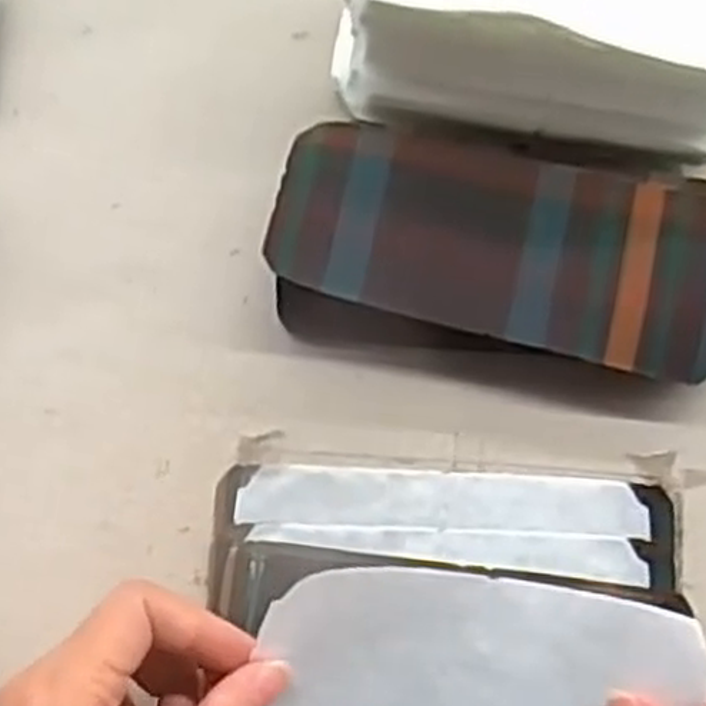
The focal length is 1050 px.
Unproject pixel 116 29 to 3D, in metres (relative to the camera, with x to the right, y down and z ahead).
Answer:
(-0.095, -0.129, 0.442)

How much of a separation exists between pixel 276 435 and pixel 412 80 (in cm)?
13.8

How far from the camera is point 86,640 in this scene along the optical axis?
0.291 meters

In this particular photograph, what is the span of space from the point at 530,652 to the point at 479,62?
205 mm

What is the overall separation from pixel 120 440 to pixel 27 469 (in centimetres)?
3.5

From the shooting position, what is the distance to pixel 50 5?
0.442 m

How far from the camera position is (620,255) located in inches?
15.35

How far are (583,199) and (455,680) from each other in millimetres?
185

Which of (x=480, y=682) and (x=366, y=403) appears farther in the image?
(x=366, y=403)

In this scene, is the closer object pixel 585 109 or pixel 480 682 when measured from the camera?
pixel 480 682

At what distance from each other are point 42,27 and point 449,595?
28.0cm

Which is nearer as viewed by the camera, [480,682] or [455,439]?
[480,682]

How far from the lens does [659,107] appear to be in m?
0.388

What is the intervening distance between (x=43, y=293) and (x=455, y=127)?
0.168m

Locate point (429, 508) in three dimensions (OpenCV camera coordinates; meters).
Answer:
(0.028, 0.057, 0.381)

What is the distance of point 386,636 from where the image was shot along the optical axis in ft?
1.060

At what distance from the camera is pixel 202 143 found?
16.92 inches

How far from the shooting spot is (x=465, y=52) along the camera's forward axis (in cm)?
38.3

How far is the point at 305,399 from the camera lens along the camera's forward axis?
39.7 cm

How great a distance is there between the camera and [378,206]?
39.1 cm

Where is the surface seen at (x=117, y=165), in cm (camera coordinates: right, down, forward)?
(-9.3, -7.3, 42.5)
